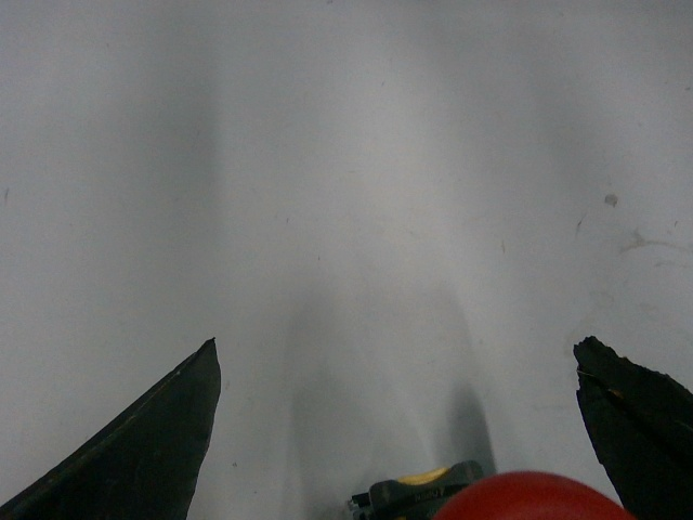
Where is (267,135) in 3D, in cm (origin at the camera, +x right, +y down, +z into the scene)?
(-3.0, -4.6, 14.7)

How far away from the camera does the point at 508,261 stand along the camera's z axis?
0.456 feet

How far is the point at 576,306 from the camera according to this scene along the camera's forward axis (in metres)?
0.14

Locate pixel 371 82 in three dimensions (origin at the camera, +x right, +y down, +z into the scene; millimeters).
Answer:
(5, -68, 158)

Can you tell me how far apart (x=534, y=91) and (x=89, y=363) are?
171 mm

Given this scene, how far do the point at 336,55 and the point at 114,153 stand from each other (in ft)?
0.28

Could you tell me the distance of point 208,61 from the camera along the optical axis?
0.15 m

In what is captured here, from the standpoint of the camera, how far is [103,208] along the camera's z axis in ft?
0.44

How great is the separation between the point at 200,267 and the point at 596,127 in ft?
0.48

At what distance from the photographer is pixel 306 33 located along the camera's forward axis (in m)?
0.16

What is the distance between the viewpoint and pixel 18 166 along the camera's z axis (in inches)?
5.45

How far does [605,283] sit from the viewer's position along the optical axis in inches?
5.47

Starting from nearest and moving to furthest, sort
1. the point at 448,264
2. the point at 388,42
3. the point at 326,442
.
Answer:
the point at 326,442 → the point at 448,264 → the point at 388,42

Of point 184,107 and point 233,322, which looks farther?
point 184,107

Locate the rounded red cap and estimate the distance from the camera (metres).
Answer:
(531, 497), 0.071 metres

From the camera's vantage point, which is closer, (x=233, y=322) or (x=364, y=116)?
(x=233, y=322)

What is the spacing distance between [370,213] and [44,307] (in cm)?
9.8

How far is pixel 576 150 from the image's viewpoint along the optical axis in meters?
0.16
